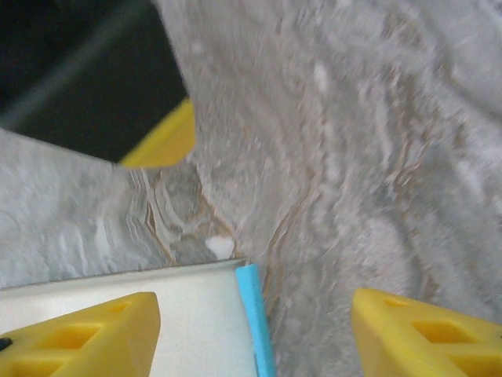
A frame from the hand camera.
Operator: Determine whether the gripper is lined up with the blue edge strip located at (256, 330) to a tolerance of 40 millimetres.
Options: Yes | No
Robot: No
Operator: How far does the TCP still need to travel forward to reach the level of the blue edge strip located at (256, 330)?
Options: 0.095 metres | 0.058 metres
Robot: 0.058 metres
